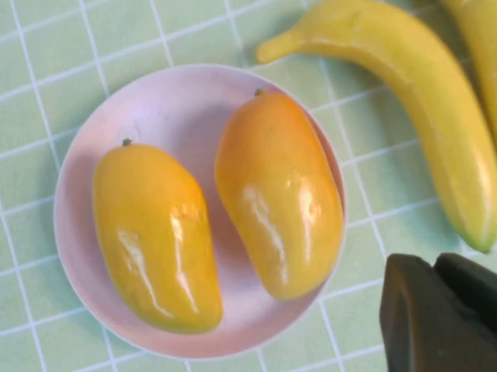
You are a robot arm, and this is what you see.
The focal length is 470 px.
If the camera wanted to lean toward the banana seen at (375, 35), which way would it lean, left or right? right
Would lifting the banana straight up in the picture leave it on the left side of the image? no
If the camera had to dodge the yellow fruit seen at (149, 203), which way should it dodge, right or left? right
If I flick the yellow fruit seen at (149, 203) sideways toward whichever left-or-right border of the image is closest, does it go right or left? left
Picture a shutter sliding up over the image from the bottom. Which gets covered first: the banana or the yellow fruit seen at (149, 203)? the yellow fruit
